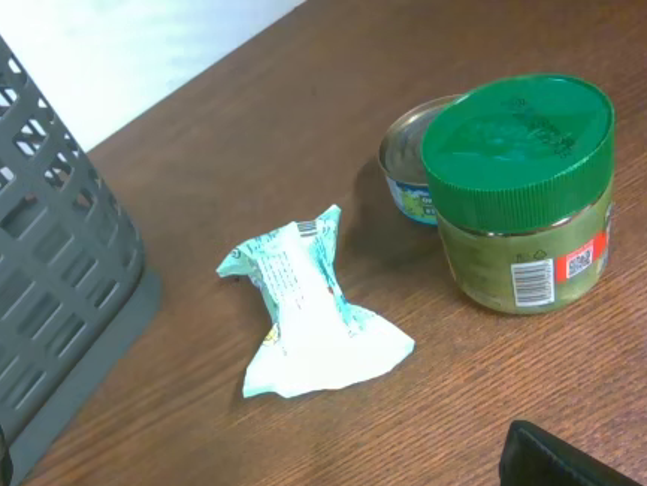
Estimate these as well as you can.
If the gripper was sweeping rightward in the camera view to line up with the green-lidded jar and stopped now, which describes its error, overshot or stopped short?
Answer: Stopped short
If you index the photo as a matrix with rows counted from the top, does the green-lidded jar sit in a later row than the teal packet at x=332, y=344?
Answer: No
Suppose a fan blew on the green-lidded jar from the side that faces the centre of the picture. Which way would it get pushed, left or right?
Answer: Right
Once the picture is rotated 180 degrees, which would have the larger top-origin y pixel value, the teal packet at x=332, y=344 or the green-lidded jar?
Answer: The green-lidded jar
